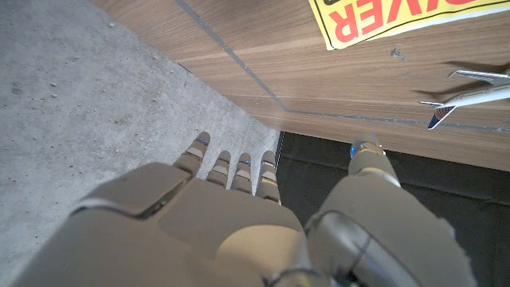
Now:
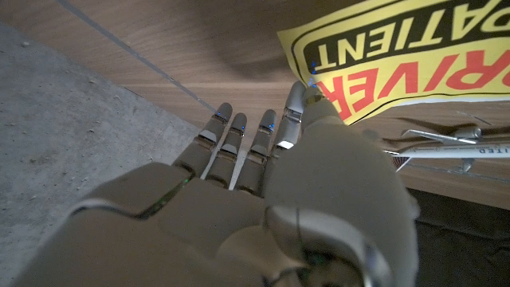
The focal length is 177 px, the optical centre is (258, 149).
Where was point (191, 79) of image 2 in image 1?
[244, 44]
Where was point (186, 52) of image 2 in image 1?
[248, 14]
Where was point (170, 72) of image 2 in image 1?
[227, 39]
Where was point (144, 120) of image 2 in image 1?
[192, 94]
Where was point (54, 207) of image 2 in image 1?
[130, 161]
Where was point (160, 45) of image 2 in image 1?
[227, 10]
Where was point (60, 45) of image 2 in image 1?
[137, 24]
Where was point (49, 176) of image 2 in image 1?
[126, 135]
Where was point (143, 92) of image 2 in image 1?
[193, 67]
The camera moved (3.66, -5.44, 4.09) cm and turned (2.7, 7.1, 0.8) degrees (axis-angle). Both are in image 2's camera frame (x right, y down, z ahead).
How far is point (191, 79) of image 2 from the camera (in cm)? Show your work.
In image 1: (244, 44)
Lens distortion: small, but non-square pixels can throw off triangulation
Depth by eye ≈ 26.5 cm
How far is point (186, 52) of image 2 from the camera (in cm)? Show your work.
In image 1: (248, 14)
Lens distortion: small, but non-square pixels can throw off triangulation
Depth by eye ≈ 20.1 cm
